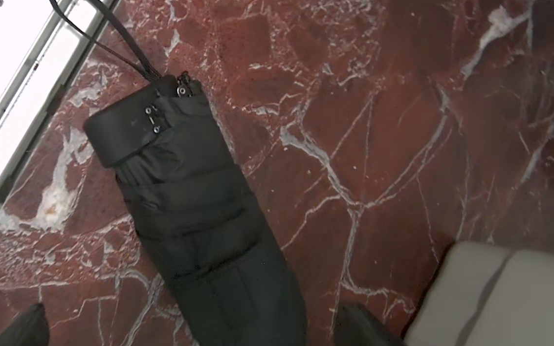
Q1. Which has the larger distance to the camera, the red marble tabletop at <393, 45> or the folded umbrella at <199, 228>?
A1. the red marble tabletop

